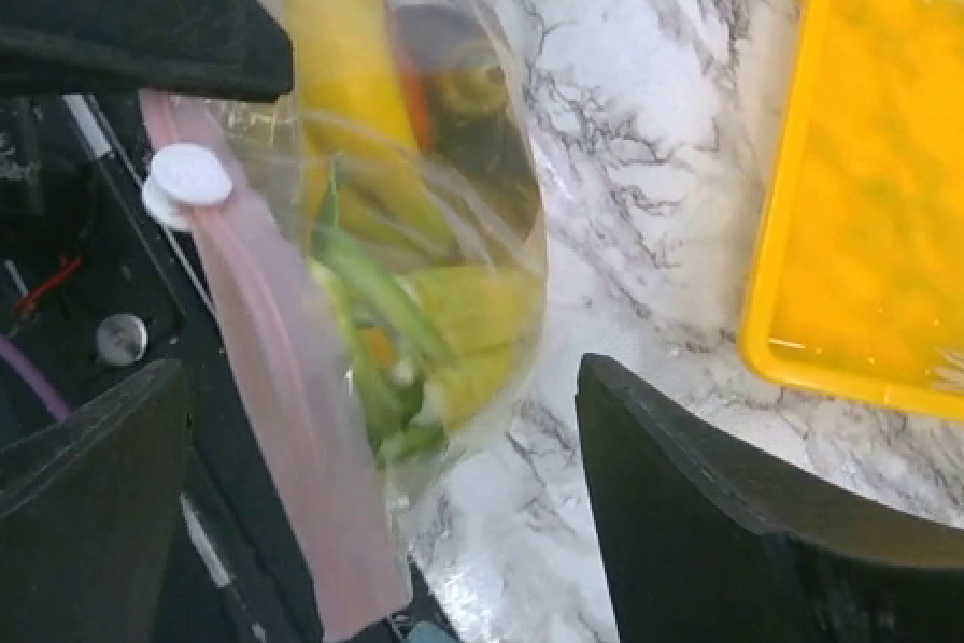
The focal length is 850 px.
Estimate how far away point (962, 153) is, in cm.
42.7
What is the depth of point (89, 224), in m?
0.481
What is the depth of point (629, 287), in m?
0.445
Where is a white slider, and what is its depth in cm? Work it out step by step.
Pixel: (186, 177)
Endpoints: (147, 212), (216, 156)
Span in the image = sqrt((216 - 147)^2 + (212 - 156)^2) = 89 px
Real span ≈ 1.7 cm
Distance = focal length * real span / span in the image = 850 * 1.7 / 89 = 16.2 cm
